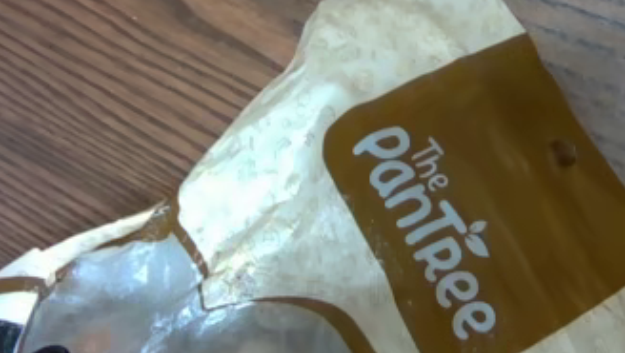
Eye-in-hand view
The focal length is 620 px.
Of the point at (458, 226) and the point at (256, 332), which is a longer way from the camera?
The point at (256, 332)
Which object, the point at (570, 124) or the point at (69, 254), has more distance to the camera?
The point at (69, 254)
Is the point at (242, 71) further away from the camera than the point at (513, 268)? (yes/no)
Yes
Where along the depth axis is the point at (6, 145), counting from the camera in millimetres?
236 millimeters
